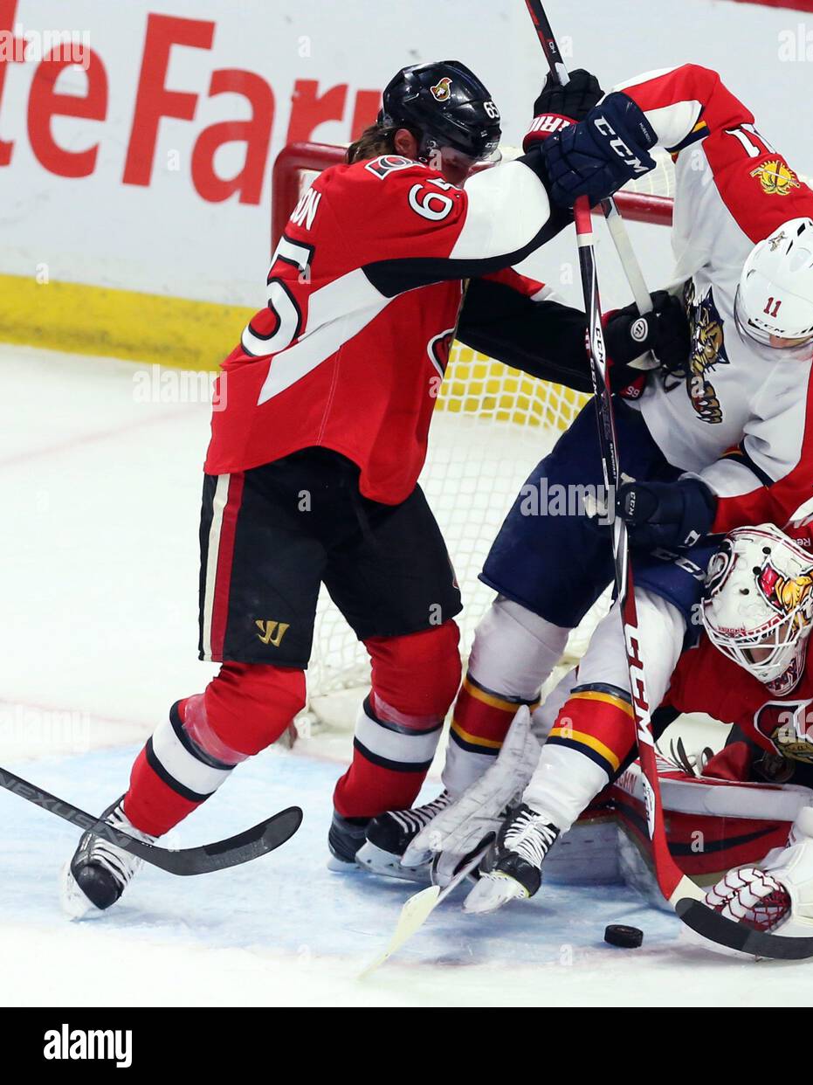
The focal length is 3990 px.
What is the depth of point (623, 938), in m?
6.125
